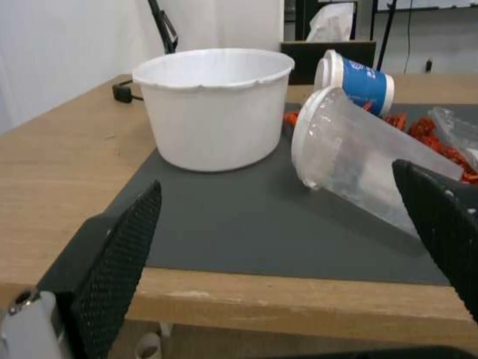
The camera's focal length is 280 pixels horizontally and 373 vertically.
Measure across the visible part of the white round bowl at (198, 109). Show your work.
True span ~ 17.8 cm
Edges: (146, 109), (283, 109)
Span in the image = 283 - 146 = 137 px
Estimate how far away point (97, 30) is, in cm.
82.4
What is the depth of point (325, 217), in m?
0.280
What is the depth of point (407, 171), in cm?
10.7
